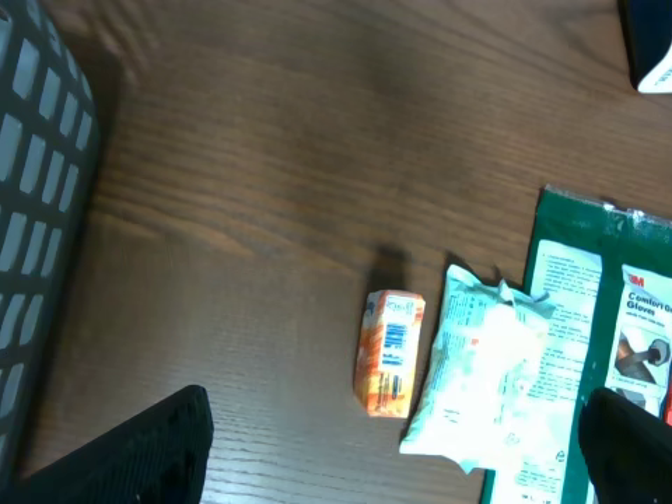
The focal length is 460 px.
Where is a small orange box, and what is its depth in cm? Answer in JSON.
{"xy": [394, 312], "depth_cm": 27.5}
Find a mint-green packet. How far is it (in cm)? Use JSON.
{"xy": [615, 258], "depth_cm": 35.5}
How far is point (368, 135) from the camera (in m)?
0.341
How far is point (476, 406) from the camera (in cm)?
30.5
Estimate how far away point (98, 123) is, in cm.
28.1
